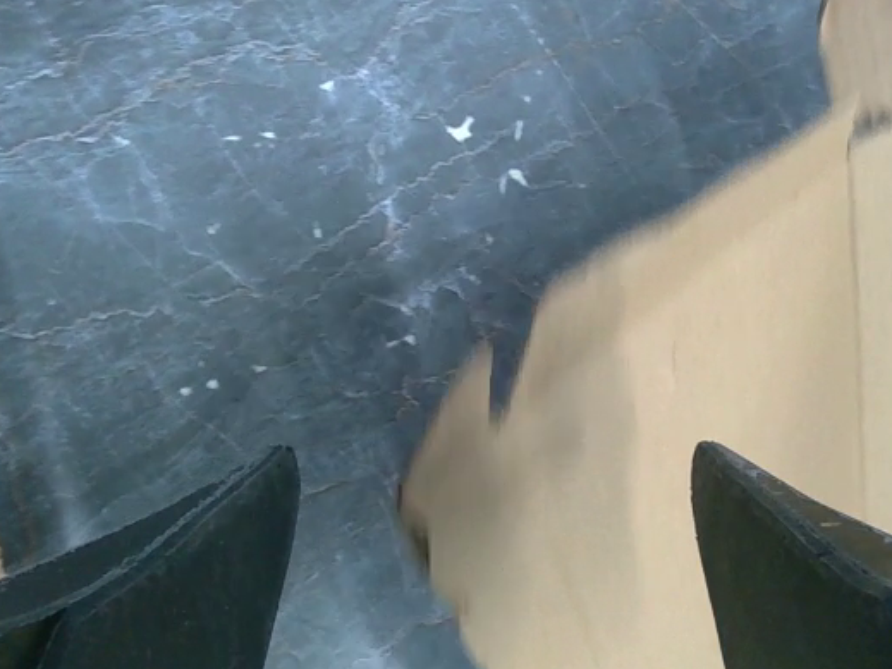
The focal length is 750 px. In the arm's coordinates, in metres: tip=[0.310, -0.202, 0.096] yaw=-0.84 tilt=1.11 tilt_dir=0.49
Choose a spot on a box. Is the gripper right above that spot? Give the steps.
Box: at (793, 387)
Spot straight below the gripper: (464, 465)
Gap right in the image ≈ 0.113 m
Gap up in the image ≈ 0.025 m
Image right, in the arm's axes = (cos(yaw), sin(yaw)) = (cos(-0.84), sin(-0.84)) = (0.667, -0.745)
Image up, in the arm's axes = (-sin(yaw), cos(yaw)) = (0.745, 0.667)
Move = gap right * image right + gap up * image up = 0.113 * (0.667, -0.745) + 0.025 * (0.745, 0.667) = (0.094, -0.068) m
Goal = tip + move = (0.310, -0.202) + (0.094, -0.068) = (0.404, -0.270) m
Distance to move = sqrt(0.094^2 + (-0.068)^2) = 0.116 m
Lined up (within 0.02 m)? 0.116 >= 0.02, so no
